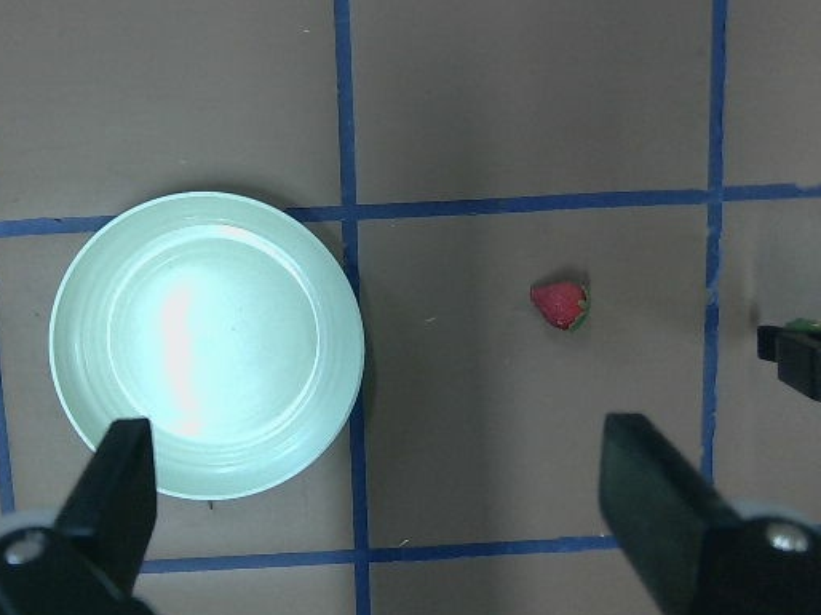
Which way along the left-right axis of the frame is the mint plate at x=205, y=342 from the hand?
left
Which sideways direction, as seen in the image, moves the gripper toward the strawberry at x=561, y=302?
right
